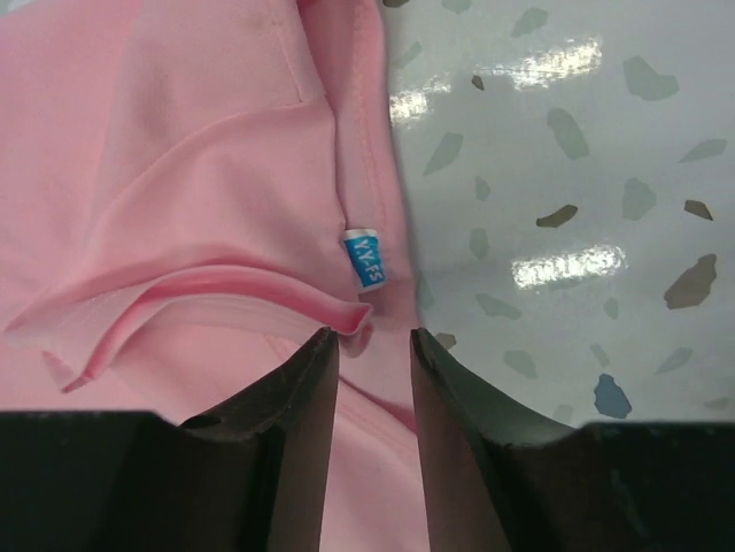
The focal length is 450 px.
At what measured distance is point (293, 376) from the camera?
0.100 m

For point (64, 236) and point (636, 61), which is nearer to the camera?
point (636, 61)

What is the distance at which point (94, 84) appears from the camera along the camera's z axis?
167mm

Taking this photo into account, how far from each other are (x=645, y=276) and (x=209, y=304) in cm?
16.3

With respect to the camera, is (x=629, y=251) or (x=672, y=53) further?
(x=629, y=251)

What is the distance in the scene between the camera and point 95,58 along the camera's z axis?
165mm

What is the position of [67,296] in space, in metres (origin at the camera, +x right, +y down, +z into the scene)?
(-0.129, 0.005, 0.186)

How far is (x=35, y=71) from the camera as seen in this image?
6.73 inches

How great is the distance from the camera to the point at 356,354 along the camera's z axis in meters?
0.188

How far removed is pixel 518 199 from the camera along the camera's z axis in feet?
0.529

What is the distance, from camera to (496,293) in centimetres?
17.4

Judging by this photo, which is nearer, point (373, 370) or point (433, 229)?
point (433, 229)

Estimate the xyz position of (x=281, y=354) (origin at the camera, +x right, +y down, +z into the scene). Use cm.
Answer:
(-4.0, 3.0, 19.3)

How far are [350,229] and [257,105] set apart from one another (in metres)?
0.053

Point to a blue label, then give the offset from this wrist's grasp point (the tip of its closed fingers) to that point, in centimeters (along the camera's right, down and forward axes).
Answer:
(364, 257), offset (-0.3, -2.8, 1.9)

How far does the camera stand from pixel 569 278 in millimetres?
167

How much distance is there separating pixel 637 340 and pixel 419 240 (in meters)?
0.091

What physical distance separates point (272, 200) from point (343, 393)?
87 millimetres
